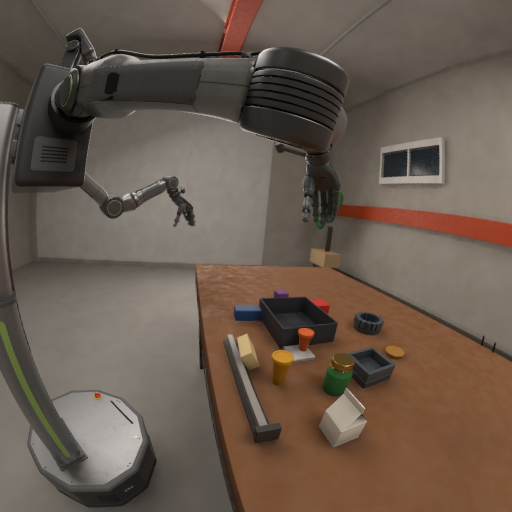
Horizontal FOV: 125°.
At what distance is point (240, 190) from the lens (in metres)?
4.12

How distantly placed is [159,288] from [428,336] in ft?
10.11

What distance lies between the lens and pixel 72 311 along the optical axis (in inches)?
76.76

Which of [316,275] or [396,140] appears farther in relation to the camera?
[396,140]

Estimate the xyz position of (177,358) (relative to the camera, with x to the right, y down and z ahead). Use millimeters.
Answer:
(-613, 800, 1636)

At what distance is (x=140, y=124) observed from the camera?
335.1cm

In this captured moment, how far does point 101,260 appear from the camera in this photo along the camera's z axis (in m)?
3.70

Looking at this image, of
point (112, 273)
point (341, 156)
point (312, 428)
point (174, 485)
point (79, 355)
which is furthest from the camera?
point (341, 156)

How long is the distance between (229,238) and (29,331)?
3.48m

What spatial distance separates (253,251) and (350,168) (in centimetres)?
244.4

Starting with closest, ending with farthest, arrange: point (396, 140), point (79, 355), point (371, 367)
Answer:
point (371, 367), point (79, 355), point (396, 140)

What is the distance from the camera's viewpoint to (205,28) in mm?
1838

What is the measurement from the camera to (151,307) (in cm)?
243.3

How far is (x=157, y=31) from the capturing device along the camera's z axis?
177.3cm

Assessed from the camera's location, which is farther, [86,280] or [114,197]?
[86,280]

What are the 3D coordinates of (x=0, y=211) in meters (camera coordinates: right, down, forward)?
(-0.590, -0.103, 0.298)

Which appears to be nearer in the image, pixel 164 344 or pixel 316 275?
pixel 316 275

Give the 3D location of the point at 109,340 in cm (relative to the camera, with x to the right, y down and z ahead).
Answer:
(-127.0, 73.3, 166.1)

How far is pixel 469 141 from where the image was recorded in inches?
64.30

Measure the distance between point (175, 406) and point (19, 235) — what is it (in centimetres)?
441.3

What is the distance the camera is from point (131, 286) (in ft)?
9.67

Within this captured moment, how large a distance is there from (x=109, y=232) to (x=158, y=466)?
3895mm

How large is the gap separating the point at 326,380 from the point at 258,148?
4.24 metres
